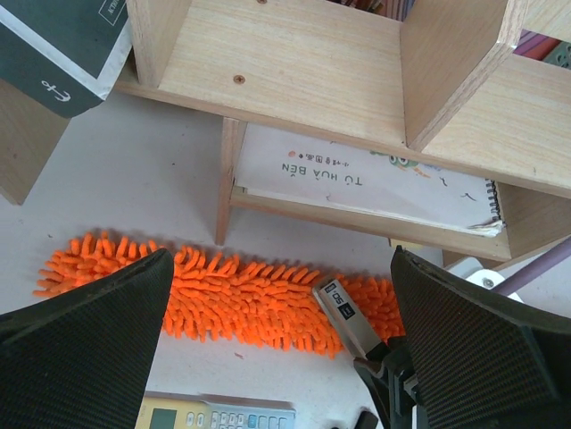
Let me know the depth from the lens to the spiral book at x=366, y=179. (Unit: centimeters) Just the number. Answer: 36.6
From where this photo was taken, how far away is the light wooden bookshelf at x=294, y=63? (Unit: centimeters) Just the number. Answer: 26.2
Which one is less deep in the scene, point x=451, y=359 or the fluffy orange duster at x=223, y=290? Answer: point x=451, y=359
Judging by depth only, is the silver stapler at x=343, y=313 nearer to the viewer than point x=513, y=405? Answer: no
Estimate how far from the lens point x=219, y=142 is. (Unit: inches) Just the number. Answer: 20.6
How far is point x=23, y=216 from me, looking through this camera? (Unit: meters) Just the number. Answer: 0.418
